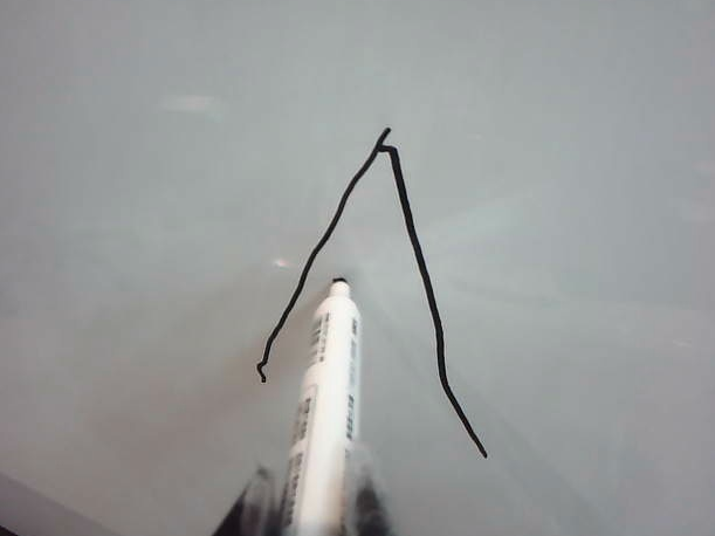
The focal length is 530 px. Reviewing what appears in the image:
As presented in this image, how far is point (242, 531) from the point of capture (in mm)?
80

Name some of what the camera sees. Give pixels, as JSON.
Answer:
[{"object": "pen", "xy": [324, 390]}]

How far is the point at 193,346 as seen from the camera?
298 millimetres

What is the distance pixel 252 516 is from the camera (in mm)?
83

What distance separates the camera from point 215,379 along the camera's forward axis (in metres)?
0.30

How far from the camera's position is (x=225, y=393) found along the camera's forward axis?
300 millimetres

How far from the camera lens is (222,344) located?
0.29 meters

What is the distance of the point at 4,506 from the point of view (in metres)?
0.37
